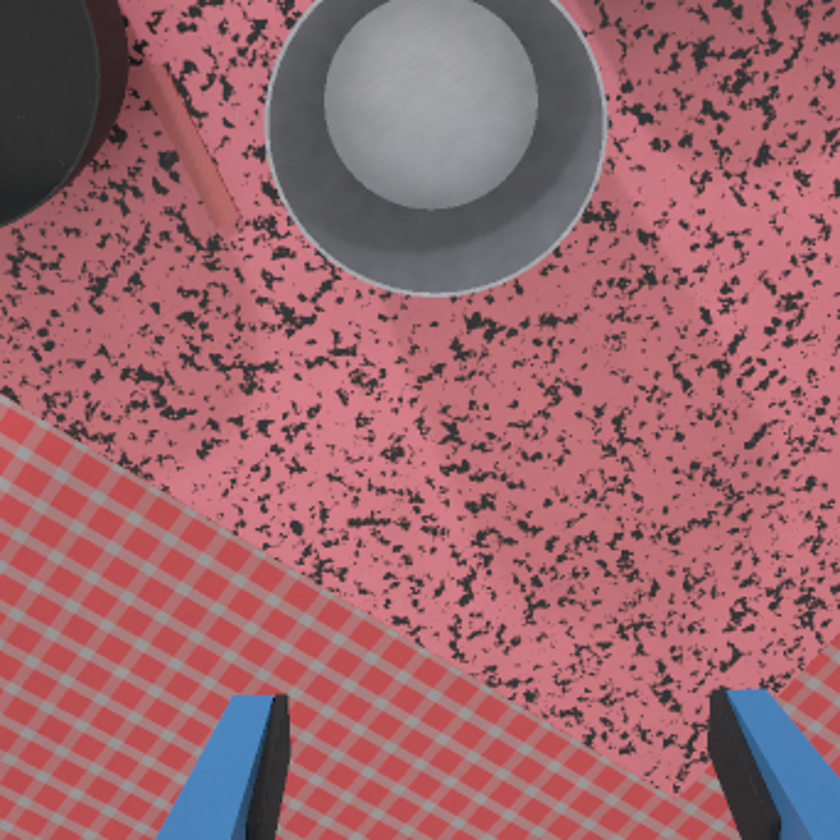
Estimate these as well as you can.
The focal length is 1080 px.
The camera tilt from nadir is 23°.
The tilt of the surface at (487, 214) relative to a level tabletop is 75°.
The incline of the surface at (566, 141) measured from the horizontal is 79°.
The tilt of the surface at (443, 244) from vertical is 12°.
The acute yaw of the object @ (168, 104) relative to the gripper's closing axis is 67°.
